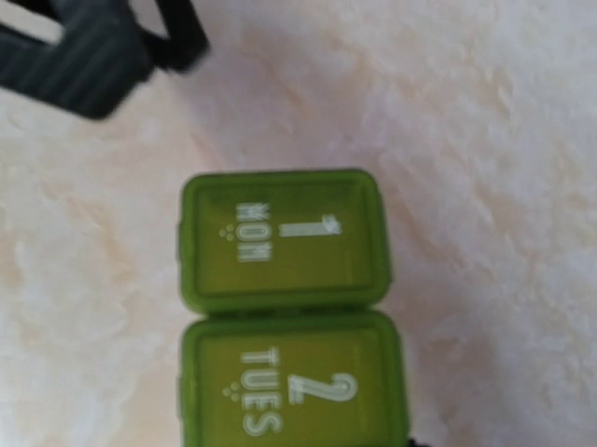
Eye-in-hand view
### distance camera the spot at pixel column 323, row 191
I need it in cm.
9.4 centimeters

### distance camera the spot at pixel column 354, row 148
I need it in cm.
25.9 centimeters

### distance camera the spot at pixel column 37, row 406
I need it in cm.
18.1 centimeters

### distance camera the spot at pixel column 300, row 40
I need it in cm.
29.7 centimeters

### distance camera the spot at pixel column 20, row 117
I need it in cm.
25.0 centimeters

